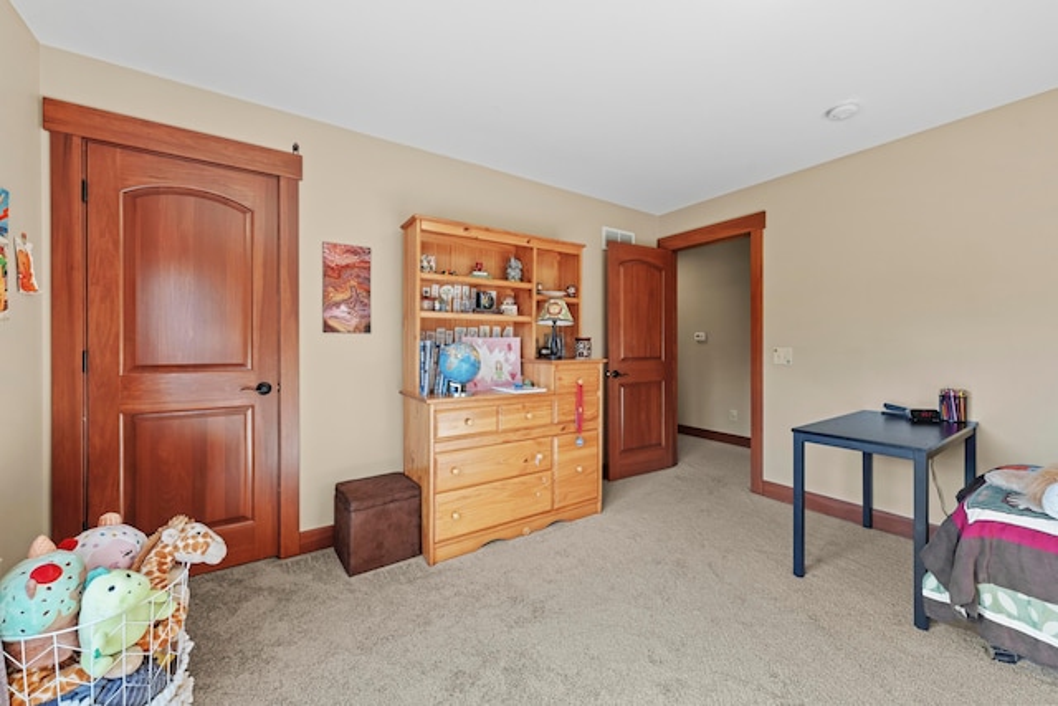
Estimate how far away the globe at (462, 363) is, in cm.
260.2
